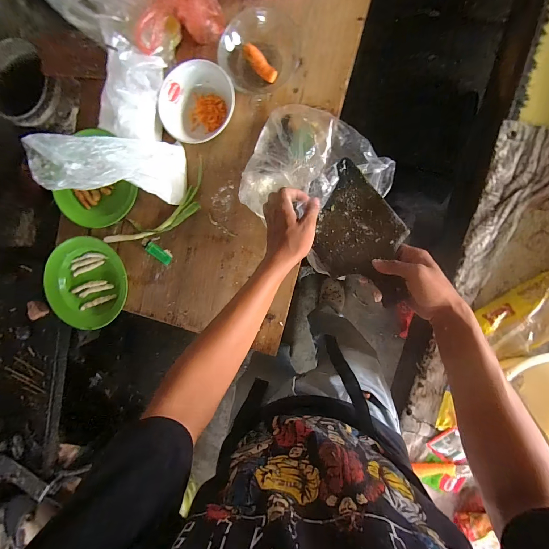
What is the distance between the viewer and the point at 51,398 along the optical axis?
3.632ft

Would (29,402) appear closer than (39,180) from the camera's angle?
No

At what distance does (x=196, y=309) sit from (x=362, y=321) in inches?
37.11

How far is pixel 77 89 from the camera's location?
1.221m

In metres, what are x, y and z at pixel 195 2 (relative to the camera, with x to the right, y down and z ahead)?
(-0.146, -0.503, 0.528)

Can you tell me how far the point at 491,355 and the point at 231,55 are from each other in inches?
27.28

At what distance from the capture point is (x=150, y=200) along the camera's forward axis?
0.644 m

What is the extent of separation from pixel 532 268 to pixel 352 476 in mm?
592

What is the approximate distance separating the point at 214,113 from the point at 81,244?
1.462ft

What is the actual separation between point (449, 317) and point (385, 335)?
1.016 meters

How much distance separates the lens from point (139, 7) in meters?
0.518

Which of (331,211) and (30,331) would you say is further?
(30,331)

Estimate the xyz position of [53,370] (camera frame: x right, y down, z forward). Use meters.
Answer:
(-0.846, 0.366, 1.091)

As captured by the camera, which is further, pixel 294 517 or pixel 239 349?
pixel 239 349

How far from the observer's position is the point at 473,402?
1.224 feet

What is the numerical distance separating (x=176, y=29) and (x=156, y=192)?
340 millimetres

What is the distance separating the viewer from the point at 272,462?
0.984 ft

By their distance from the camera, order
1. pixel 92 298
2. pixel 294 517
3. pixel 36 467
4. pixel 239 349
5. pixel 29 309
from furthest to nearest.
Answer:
pixel 36 467 → pixel 29 309 → pixel 92 298 → pixel 239 349 → pixel 294 517

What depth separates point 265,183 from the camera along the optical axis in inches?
23.62

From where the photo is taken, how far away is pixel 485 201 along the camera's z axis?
1.867 feet

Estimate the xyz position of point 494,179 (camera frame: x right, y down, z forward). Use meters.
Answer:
(0.436, -0.189, 0.565)

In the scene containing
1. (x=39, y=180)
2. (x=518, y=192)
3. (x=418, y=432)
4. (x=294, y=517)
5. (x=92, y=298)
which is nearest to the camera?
(x=294, y=517)

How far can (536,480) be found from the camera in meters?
0.315
